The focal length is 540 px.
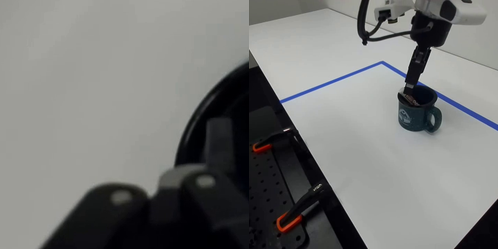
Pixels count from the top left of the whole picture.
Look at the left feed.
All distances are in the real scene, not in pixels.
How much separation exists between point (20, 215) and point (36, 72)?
0.08 metres

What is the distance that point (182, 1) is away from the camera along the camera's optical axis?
0.888 ft

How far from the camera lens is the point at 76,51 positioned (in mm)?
288

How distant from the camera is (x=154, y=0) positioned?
27.3 cm

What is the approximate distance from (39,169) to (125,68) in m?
0.07

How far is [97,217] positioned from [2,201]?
212mm

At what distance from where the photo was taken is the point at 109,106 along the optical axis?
11.45 inches

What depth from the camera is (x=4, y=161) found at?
30.9 centimetres

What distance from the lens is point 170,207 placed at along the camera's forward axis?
0.12 metres

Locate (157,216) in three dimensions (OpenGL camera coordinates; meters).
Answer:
(0.008, -0.020, -0.120)

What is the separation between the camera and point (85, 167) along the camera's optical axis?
301 mm

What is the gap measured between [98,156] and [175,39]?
0.249 ft

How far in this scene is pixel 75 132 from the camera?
298mm

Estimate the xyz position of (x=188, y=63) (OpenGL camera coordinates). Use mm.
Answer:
(33, 32, -277)

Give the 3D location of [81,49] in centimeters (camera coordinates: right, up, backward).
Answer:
(-2.2, 3.9, -28.7)

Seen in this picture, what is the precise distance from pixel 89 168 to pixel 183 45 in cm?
8.4

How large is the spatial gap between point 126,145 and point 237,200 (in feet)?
0.59

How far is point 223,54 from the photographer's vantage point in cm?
27.2
